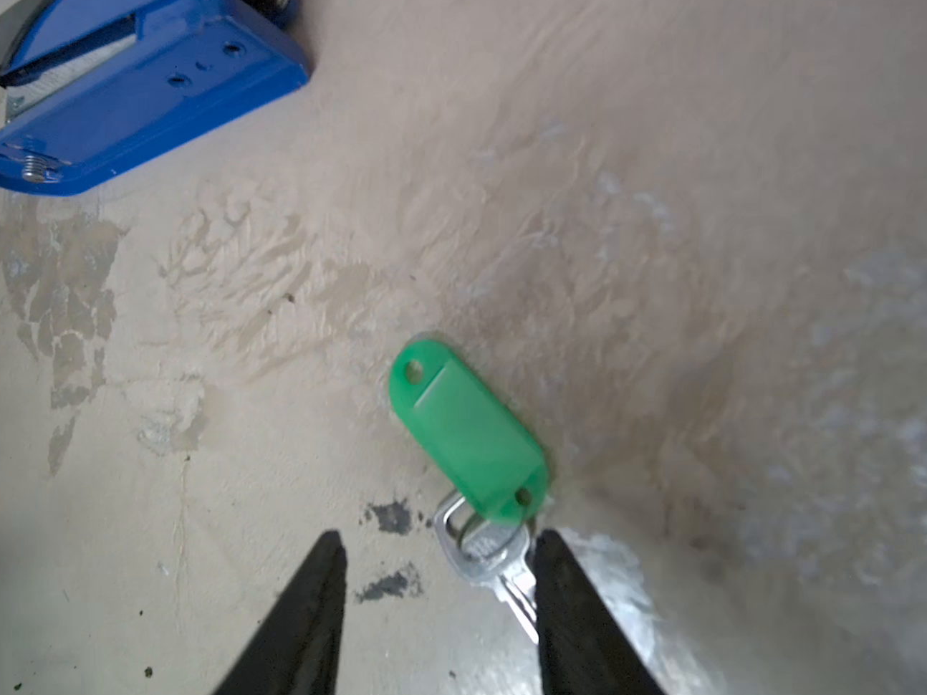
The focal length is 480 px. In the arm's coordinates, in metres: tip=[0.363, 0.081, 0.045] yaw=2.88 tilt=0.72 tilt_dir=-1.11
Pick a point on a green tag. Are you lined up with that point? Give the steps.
Green tag: pixel (468, 435)
Going straight down, the gripper lands at: (483, 525)
Offset right in the image ≈ -0.003 m
Offset up in the image ≈ 0.019 m
Image right, in the arm's axes = (cos(yaw), sin(yaw)) = (cos(2.88), sin(2.88)) = (-0.966, 0.259)
Image up, in the arm's axes = (-sin(yaw), cos(yaw)) = (-0.259, -0.966)
Move = offset right × image right + offset up × image up = -0.003 × (-0.966, 0.259) + 0.019 × (-0.259, -0.966) = (-0.002, -0.019) m
Target = tip + move = (0.363, 0.081) + (-0.002, -0.019) = (0.361, 0.062) m
Distance to move = √((-0.002)² + (-0.019)²) = 0.019 m
Lined up (within 0.02 m)? 0.019 < 0.02, so yes
